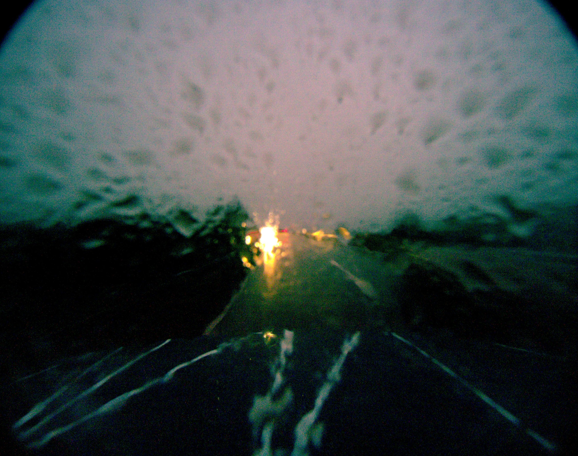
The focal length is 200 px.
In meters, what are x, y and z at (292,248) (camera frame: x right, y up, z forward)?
(0.03, -0.26, 2.90)

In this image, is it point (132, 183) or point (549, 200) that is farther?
point (132, 183)

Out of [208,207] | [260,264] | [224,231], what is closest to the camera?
[260,264]

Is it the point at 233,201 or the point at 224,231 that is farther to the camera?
the point at 233,201

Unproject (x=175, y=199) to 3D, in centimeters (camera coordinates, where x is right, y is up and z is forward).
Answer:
(-953, 257, 1692)

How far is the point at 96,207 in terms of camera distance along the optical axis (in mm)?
11872

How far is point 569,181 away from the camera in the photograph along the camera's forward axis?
2030mm

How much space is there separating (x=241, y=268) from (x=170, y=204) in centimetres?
1200

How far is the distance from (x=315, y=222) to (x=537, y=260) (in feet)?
8.38

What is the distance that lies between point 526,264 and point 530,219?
564 mm

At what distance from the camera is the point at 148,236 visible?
8.96 meters

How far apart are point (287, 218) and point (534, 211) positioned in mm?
2986

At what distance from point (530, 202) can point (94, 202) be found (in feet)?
57.1

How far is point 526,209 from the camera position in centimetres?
240

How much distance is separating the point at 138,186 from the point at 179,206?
4255mm

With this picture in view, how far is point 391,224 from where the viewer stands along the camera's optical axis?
948 inches

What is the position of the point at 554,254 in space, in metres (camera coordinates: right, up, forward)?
(2.96, -0.28, 2.27)

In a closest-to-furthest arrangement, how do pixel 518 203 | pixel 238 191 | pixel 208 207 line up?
pixel 518 203, pixel 238 191, pixel 208 207

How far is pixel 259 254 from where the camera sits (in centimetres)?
1386

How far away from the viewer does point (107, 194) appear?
12542mm

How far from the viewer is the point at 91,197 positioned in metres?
11.9

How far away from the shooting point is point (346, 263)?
30.0 ft

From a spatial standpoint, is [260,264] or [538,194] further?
[260,264]
